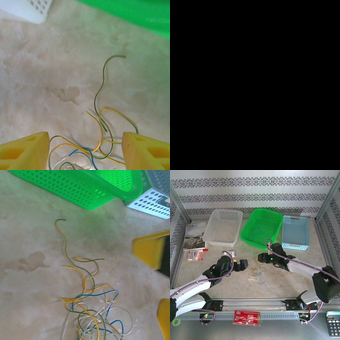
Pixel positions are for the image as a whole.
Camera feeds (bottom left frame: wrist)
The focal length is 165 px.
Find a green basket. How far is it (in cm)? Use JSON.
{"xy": [69, 182], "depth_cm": 25.8}
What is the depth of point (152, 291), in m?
0.345
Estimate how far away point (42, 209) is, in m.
0.279
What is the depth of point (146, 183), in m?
0.364
